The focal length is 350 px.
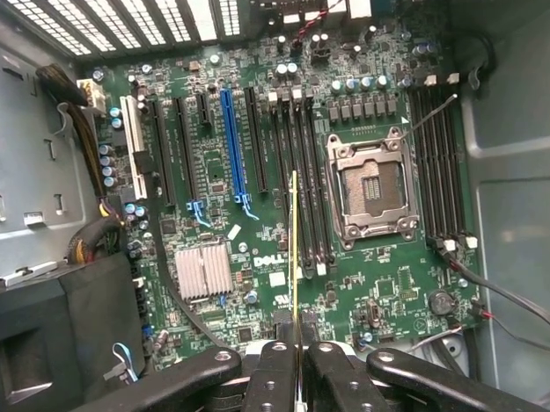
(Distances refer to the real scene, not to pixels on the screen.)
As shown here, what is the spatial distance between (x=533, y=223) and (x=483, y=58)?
13.7 centimetres

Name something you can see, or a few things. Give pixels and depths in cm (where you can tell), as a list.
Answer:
- ram (296, 259)
- case walls (511, 170): 26.6 cm
- empty CPU socket (372, 184): 30.6 cm

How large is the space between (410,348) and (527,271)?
121 mm

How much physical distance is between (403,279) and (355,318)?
0.056m

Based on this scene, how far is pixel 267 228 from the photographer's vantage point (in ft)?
1.002

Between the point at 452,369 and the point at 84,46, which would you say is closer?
the point at 84,46

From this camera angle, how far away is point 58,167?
0.245m

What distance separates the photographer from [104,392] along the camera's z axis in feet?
0.668

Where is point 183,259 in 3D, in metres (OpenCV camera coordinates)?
(-0.078, 0.046, 0.296)

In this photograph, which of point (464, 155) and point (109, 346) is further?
point (464, 155)

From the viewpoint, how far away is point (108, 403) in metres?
0.077

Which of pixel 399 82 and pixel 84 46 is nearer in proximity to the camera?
pixel 84 46

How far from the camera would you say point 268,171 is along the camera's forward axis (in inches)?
11.96

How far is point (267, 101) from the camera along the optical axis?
0.301m

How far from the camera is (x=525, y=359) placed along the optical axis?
278mm

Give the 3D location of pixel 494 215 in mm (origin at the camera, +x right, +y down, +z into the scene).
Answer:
(185, 8, 290)

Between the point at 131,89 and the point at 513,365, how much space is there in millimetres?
405

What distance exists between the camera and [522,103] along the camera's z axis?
0.823ft
